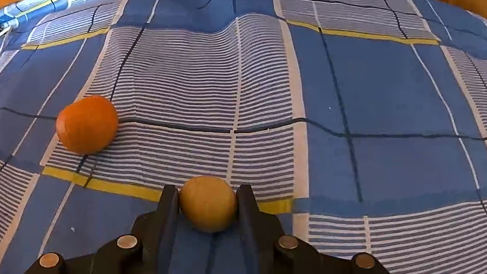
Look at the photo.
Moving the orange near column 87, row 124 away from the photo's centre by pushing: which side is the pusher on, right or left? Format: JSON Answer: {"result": "right"}
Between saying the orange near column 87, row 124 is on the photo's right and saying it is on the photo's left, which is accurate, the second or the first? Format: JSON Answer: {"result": "the second"}
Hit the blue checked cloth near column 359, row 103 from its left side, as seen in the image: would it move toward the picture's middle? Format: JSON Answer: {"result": "no"}
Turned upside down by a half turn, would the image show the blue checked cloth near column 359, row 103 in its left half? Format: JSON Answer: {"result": "yes"}
